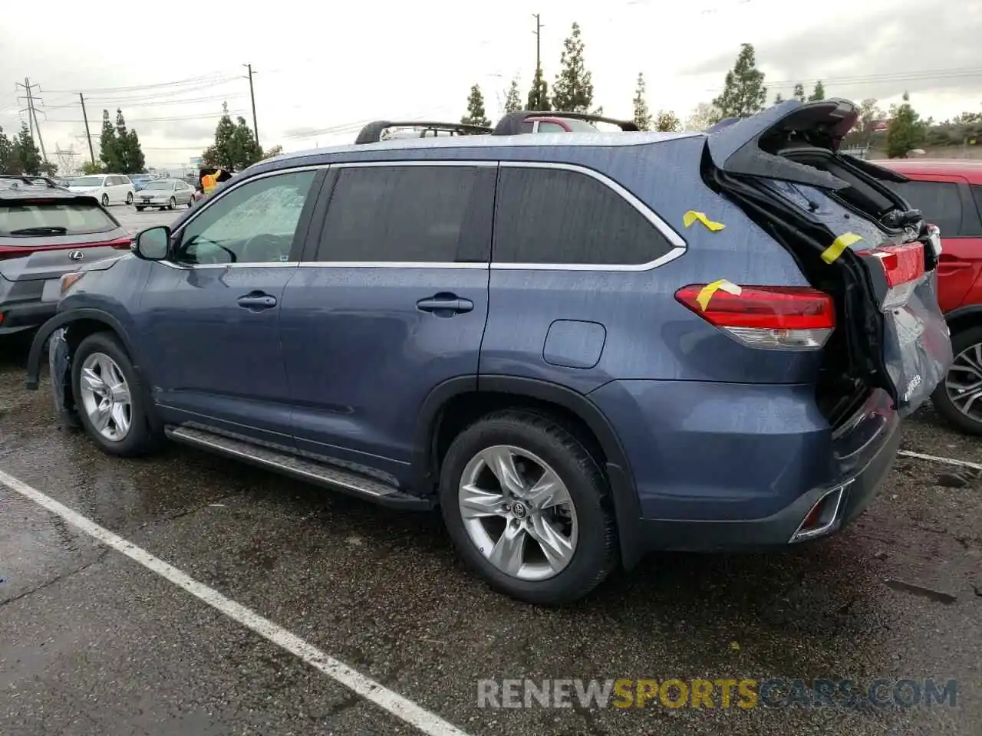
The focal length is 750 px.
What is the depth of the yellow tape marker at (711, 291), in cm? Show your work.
Edges: (698, 303), (739, 286)
Actual span parallel to the image plane ≈ 14.5 cm
Span in pixels = √((739 − 698)² + (303 − 286)²) = 44 px
Distance = focal length × actual span ÷ span in pixels = 750 × 14.5 ÷ 44 = 247.2 cm
